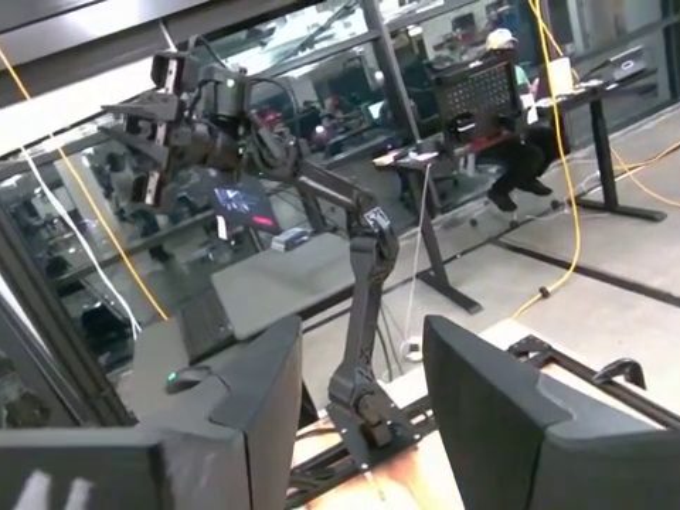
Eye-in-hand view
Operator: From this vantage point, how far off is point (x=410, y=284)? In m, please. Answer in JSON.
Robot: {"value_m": 3.39}
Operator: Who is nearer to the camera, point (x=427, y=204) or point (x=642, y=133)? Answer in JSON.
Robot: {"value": "point (x=427, y=204)"}
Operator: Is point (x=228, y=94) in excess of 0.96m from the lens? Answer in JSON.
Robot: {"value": false}
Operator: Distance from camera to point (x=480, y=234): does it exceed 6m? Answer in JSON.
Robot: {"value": false}
